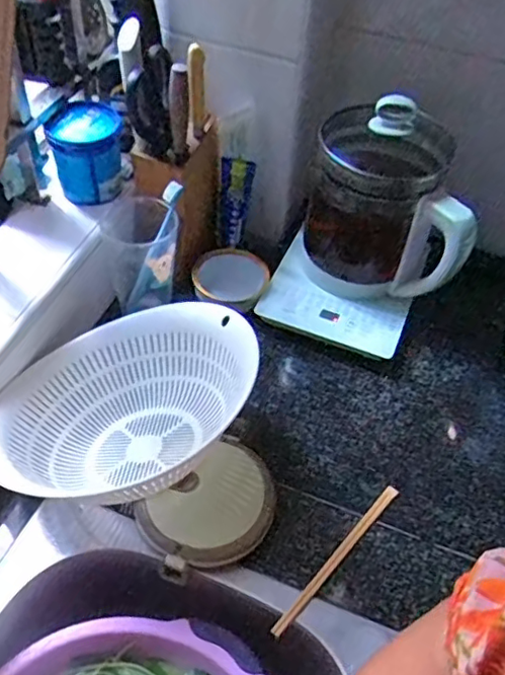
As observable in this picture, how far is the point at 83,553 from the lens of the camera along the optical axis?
1.889 feet

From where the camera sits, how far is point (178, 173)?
29.42 inches

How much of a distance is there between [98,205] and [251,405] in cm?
31.2

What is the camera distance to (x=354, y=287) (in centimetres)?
80.7

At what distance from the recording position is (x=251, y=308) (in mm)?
794

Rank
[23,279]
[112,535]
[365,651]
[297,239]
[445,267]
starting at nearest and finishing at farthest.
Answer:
1. [365,651]
2. [112,535]
3. [23,279]
4. [445,267]
5. [297,239]

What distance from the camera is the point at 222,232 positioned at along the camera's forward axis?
82.2cm

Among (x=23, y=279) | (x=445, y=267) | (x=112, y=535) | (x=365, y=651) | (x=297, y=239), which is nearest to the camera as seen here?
(x=365, y=651)

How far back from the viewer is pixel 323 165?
72.7cm

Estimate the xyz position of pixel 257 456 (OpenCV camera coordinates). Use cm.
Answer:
(0.5, 13.0, 64.4)

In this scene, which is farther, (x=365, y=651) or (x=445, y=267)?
(x=445, y=267)

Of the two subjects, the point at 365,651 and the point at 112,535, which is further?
the point at 112,535

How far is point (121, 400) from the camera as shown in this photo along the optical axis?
2.185 ft

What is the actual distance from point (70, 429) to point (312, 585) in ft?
0.99

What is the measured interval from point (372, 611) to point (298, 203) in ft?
1.63

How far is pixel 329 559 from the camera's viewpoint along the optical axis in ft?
1.94

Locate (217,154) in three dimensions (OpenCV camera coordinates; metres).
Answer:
(-0.044, -0.217, 0.763)

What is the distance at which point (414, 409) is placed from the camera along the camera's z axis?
74.3 centimetres

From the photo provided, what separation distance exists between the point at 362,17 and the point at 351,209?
196 mm

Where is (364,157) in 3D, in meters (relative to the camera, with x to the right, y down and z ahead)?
(0.142, -0.225, 0.818)

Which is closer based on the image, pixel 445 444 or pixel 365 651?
pixel 365 651

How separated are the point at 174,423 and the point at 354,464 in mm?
209

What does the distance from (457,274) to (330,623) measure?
432 mm
